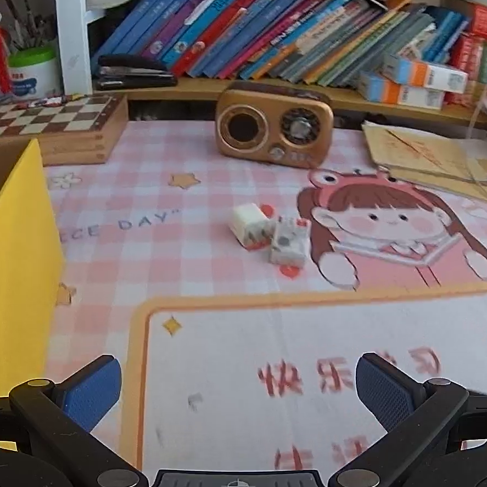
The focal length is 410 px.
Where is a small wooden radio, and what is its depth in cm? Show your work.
Position in the image: (264, 123)
Edges: (216, 114), (332, 133)
Span in the image = sqrt((332 - 216)^2 + (133 - 114)^2) = 118 px
Physical span: about 13.7 cm
Depth = focal length * physical span / span in the image = 410 * 13.7 / 118 = 47.6 cm
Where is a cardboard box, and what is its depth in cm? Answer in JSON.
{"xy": [414, 73], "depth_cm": 56.9}
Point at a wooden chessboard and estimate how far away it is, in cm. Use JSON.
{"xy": [81, 130], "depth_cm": 44.3}
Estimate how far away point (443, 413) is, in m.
0.078
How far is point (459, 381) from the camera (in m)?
0.263
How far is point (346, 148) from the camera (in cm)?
54.3
